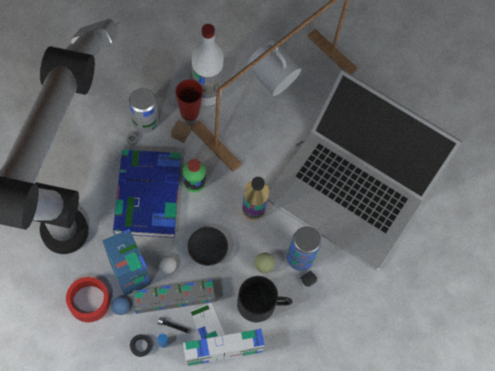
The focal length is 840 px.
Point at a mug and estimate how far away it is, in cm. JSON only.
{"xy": [259, 299], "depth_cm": 196.8}
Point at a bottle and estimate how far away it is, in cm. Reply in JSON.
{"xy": [255, 199], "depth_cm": 192.2}
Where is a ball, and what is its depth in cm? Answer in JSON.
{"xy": [120, 305], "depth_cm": 190.6}
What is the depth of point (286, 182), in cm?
207.4
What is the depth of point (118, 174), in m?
2.07
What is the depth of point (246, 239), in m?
2.03
